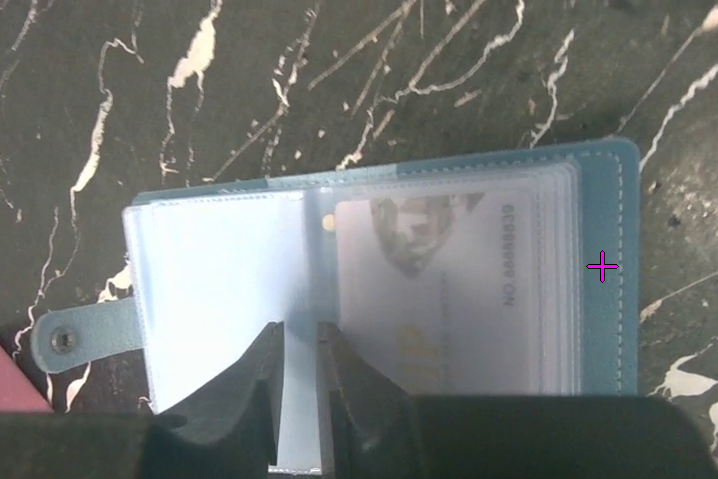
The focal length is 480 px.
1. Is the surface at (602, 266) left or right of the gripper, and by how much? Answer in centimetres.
Right 8.0 centimetres.
